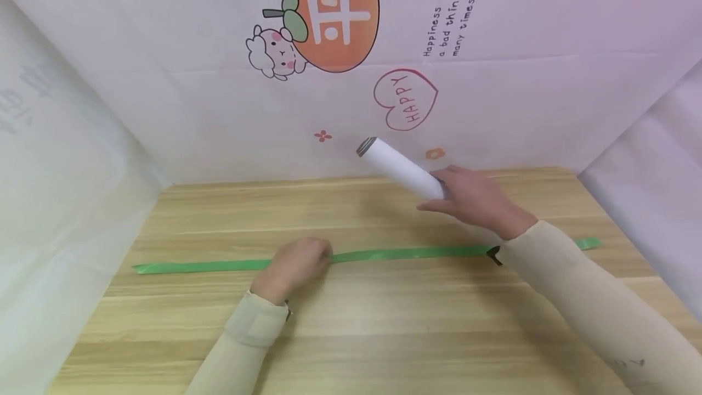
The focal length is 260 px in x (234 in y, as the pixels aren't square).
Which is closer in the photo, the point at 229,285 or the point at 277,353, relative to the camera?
the point at 277,353

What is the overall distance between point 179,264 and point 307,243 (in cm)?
27.0

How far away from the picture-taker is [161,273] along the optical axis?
19.55 inches

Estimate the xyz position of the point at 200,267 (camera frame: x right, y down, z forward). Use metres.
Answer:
(-0.272, 0.150, 0.496)

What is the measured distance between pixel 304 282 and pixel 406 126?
0.373 metres

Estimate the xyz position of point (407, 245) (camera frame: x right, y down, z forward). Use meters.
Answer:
(0.128, 0.111, 0.530)

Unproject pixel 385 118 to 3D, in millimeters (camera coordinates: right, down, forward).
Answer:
(79, -167, 501)

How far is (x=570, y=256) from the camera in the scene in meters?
0.295

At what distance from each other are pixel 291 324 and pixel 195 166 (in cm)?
45.1

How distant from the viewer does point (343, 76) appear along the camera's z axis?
473mm

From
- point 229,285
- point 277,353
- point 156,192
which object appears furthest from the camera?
point 156,192

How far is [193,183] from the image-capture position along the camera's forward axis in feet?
2.025

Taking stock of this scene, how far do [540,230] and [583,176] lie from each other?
1.597ft

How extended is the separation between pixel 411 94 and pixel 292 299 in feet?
1.469

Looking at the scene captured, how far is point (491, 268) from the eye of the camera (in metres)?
0.471

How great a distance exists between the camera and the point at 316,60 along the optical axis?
1.312 ft

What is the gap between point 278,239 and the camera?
565mm

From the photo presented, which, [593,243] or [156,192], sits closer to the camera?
[593,243]

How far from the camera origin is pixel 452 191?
0.379 m

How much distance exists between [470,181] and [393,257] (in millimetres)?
209

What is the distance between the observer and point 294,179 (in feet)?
1.999

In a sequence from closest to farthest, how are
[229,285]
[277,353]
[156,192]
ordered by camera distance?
[277,353] < [229,285] < [156,192]
